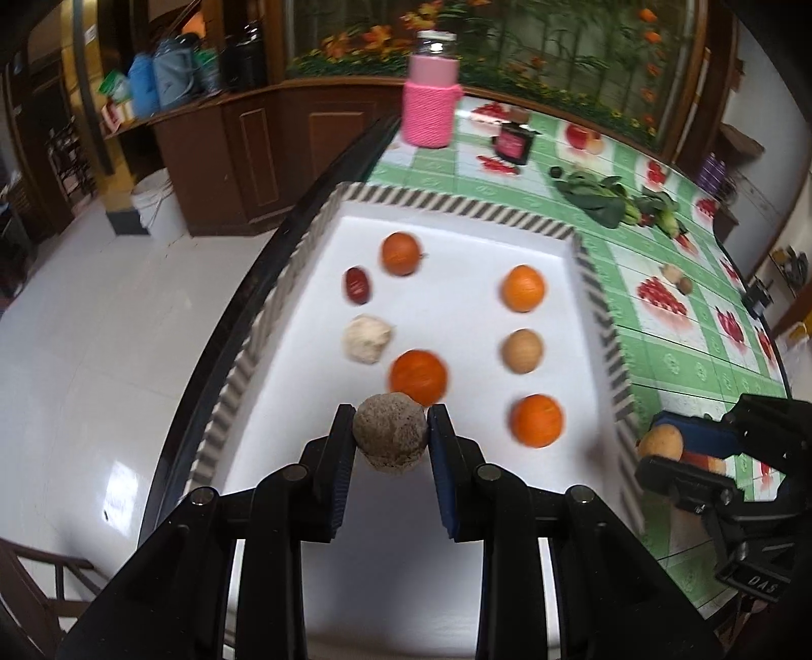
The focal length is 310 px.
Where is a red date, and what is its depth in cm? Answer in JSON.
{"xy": [356, 283], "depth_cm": 21.1}
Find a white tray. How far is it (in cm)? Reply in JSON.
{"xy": [390, 587], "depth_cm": 11.5}
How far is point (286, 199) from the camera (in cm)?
141.0
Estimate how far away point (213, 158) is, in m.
1.05
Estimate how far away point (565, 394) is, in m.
0.18
